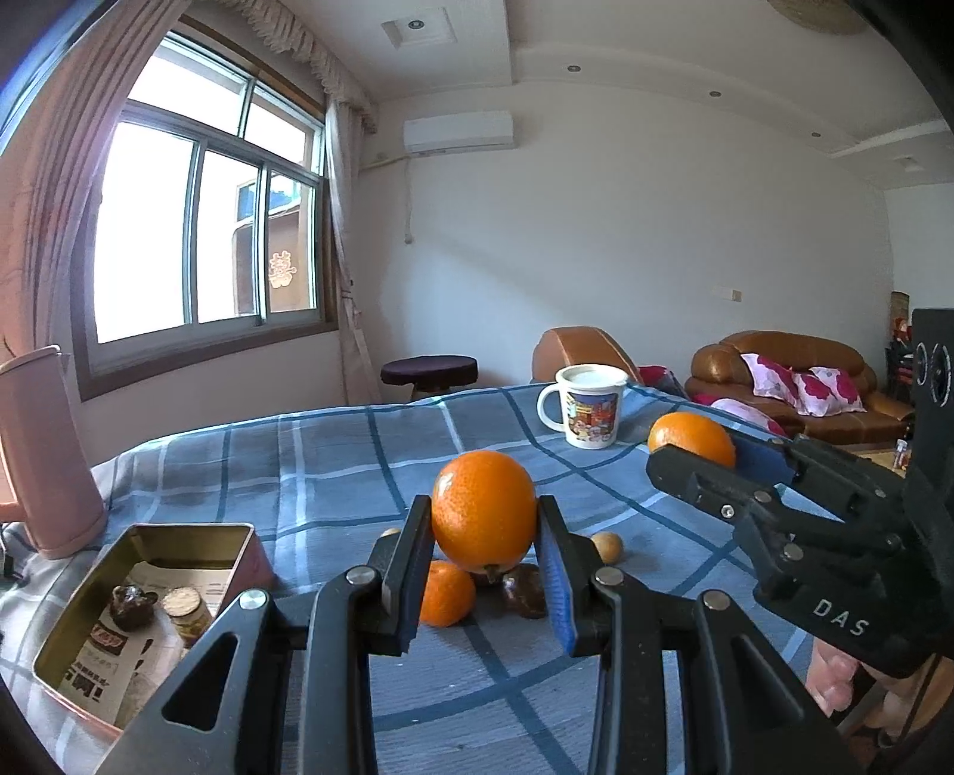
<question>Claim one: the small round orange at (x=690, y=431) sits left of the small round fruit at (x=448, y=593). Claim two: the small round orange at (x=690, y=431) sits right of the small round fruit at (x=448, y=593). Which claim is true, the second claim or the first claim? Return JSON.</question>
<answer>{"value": "the second claim"}</answer>
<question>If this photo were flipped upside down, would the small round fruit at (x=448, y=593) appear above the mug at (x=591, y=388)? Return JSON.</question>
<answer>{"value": "yes"}</answer>
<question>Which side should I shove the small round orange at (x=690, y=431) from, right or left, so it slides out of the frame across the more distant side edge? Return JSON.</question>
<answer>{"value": "right"}</answer>
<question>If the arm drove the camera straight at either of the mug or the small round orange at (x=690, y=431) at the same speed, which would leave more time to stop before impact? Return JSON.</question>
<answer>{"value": "the mug"}</answer>
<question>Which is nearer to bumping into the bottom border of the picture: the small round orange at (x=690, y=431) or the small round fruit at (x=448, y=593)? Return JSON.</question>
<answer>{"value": "the small round fruit"}</answer>
